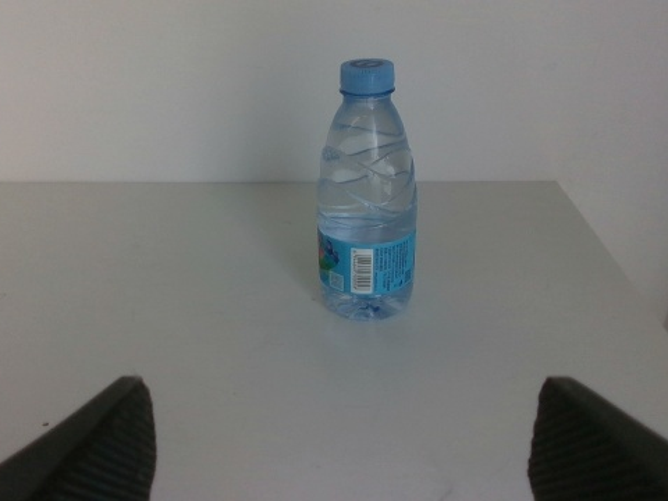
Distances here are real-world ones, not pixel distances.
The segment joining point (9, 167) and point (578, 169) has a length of 22 in.
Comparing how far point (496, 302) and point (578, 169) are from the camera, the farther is point (578, 169).
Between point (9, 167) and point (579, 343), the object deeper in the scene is point (9, 167).
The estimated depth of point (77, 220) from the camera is 22 in.
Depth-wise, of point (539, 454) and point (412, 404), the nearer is point (539, 454).
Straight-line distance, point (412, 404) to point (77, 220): 15 in.
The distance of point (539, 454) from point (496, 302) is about 13 in.
